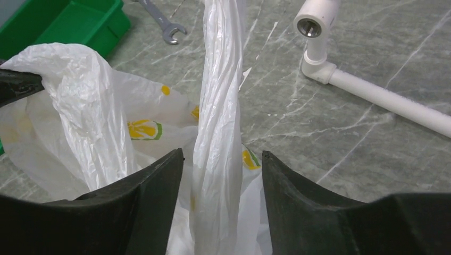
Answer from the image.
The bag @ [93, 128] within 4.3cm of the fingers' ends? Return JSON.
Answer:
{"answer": false}
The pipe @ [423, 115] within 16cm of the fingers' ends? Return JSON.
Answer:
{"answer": false}
